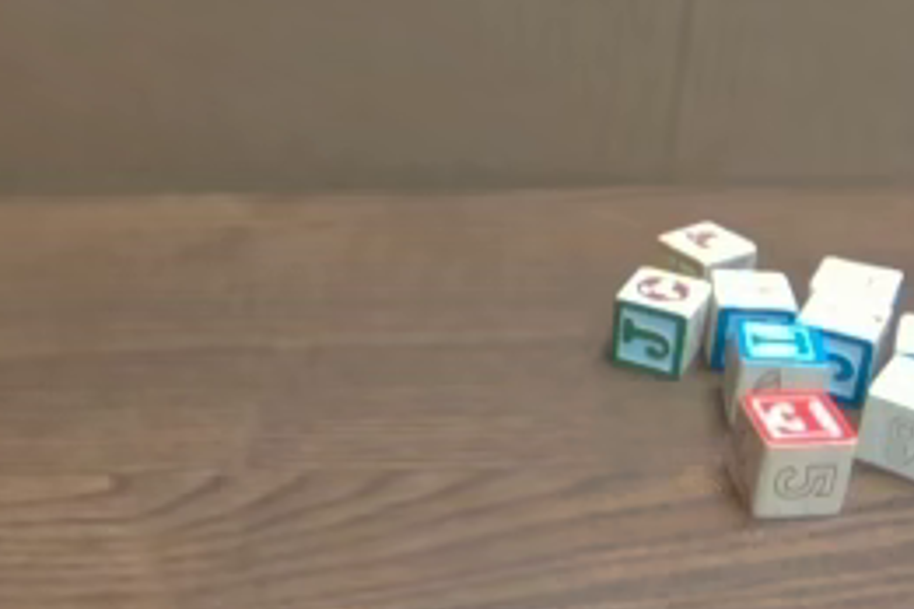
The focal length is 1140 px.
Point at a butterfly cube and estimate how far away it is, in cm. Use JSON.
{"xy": [796, 432], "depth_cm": 35.6}
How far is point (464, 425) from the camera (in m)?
0.417
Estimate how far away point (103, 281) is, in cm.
52.6
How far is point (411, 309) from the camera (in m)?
0.495
